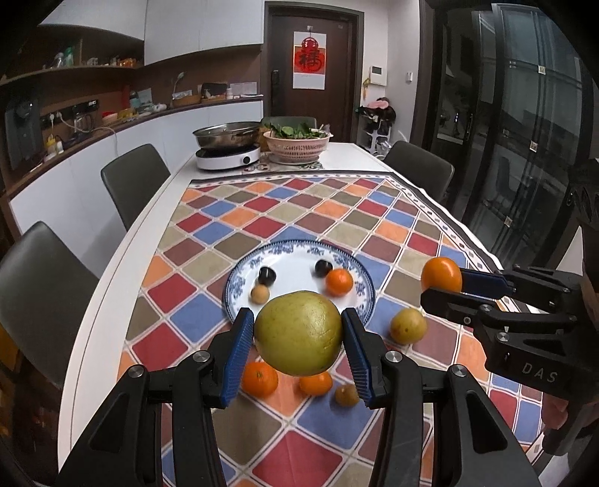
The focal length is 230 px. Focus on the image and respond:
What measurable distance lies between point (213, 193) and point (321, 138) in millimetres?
402

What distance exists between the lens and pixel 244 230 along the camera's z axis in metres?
0.460

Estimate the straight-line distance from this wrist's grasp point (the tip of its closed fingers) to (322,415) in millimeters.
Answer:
156

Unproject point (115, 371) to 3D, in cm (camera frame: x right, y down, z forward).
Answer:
(-24.7, 15.8, 20.9)

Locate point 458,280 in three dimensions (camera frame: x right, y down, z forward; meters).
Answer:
(0.109, 0.017, 0.128)

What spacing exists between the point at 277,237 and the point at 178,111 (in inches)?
70.18

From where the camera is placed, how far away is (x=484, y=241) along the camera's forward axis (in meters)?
1.167

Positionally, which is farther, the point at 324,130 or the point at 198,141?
the point at 324,130

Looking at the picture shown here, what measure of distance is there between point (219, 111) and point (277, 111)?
701 mm

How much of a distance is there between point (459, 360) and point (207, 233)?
50.6 centimetres

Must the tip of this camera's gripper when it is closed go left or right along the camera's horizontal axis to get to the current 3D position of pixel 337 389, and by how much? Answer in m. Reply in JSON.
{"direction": "right", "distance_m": 0.043}

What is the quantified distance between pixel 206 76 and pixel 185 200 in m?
1.784

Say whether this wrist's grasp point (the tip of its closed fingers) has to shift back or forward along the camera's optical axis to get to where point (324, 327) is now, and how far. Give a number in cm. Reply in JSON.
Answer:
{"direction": "back", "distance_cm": 2.9}

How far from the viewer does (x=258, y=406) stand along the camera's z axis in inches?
8.19

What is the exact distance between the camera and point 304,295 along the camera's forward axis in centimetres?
11.2

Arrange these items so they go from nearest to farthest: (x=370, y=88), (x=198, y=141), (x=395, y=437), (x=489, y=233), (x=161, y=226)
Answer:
1. (x=395, y=437)
2. (x=161, y=226)
3. (x=198, y=141)
4. (x=489, y=233)
5. (x=370, y=88)

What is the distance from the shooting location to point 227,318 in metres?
0.299

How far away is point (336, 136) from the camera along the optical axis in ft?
7.413

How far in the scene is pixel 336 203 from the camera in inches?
22.01

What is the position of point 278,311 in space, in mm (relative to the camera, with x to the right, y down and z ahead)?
(-9, 27, 106)

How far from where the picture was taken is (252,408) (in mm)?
205

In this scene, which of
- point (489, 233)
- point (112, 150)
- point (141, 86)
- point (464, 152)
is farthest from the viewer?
point (141, 86)

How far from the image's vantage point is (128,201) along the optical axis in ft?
2.120

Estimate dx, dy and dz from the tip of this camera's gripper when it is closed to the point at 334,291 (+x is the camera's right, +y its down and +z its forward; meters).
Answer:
(0.052, 0.017, 0.187)

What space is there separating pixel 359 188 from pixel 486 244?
1.193 meters

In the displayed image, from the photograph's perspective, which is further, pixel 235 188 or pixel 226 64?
pixel 226 64

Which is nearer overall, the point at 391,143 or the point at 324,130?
the point at 324,130
